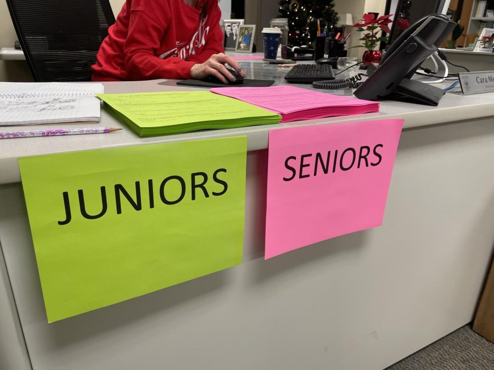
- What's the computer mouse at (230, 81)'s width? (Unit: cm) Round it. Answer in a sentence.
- A gripper closing on the computer mouse at (230, 81) needs an opening of about 5 centimeters.
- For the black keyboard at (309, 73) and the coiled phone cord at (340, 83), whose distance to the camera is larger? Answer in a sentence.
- Of the pair the black keyboard at (309, 73) and the coiled phone cord at (340, 83), the one farther out is the black keyboard.
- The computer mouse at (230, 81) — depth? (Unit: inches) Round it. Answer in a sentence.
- Looking through the camera, the computer mouse at (230, 81) is about 53 inches away.
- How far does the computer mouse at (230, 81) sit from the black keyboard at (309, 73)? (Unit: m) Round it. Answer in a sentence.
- The black keyboard at (309, 73) and the computer mouse at (230, 81) are 0.31 meters apart.
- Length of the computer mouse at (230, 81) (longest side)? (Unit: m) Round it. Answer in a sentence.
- Judging from the image, the computer mouse at (230, 81) is about 0.11 meters long.
